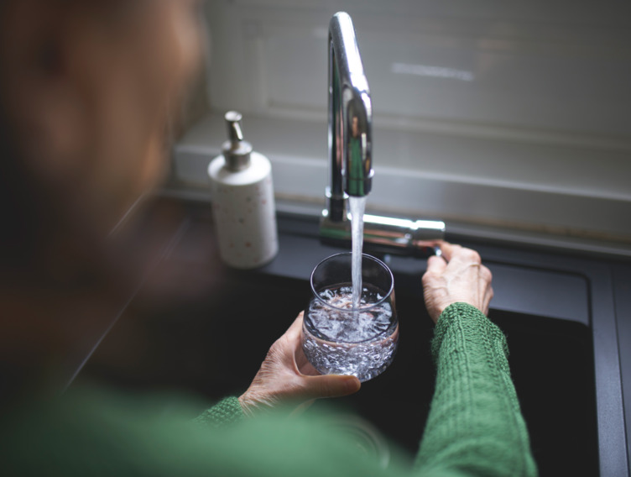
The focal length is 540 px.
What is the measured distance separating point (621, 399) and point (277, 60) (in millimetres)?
812

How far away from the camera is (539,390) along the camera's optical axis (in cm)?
85

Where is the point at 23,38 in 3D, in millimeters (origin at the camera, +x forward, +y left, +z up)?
(304, 166, 113)

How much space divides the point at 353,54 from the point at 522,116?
551mm

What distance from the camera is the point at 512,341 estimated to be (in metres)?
0.84

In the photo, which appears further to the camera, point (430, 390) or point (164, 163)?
point (164, 163)

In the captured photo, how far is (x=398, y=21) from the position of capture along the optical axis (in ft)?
3.10

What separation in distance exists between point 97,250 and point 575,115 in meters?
0.87

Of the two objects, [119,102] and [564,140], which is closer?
[119,102]

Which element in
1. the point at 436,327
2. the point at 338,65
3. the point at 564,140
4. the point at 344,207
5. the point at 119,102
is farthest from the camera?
the point at 564,140

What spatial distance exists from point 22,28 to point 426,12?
77 cm

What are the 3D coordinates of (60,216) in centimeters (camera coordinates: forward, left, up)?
(36, 17, 2)

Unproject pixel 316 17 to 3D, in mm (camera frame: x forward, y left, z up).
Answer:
(976, -2, 402)

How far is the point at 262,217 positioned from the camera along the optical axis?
84cm

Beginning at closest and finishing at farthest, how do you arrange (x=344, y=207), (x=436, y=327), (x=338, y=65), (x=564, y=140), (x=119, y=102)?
1. (x=119, y=102)
2. (x=338, y=65)
3. (x=436, y=327)
4. (x=344, y=207)
5. (x=564, y=140)

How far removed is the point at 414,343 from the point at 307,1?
24.7 inches

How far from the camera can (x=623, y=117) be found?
96cm

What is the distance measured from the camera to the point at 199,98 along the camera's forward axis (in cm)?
111

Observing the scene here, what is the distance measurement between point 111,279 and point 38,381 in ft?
0.69

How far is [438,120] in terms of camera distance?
3.45 feet

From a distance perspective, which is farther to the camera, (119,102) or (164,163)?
(164,163)

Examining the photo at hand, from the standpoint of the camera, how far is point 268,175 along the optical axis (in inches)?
31.9

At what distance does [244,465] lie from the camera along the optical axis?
44 centimetres
